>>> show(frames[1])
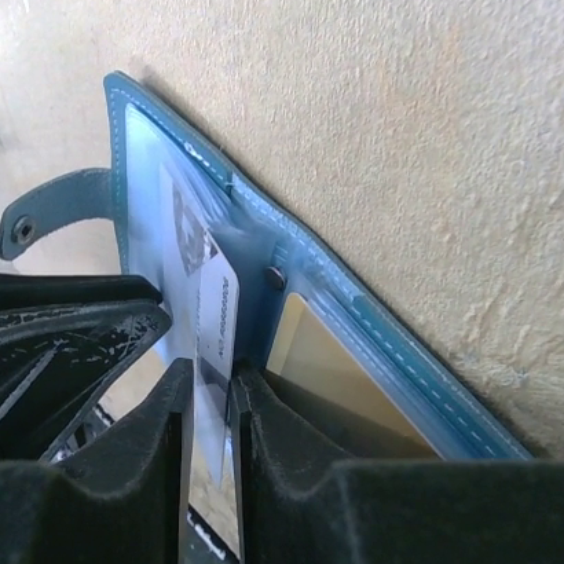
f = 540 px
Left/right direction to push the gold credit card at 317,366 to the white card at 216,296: left.
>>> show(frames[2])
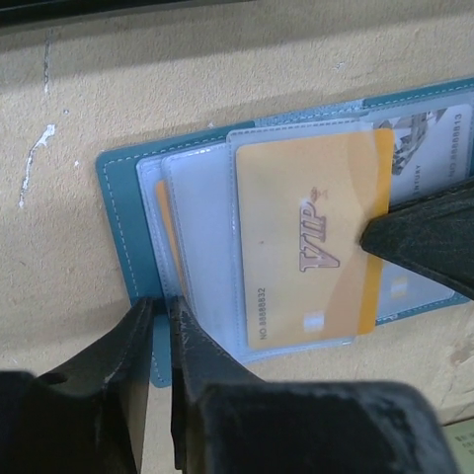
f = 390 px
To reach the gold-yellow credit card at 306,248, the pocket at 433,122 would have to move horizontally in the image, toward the left.
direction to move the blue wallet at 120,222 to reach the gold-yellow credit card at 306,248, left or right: right
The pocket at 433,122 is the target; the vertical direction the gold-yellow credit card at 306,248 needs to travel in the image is up.
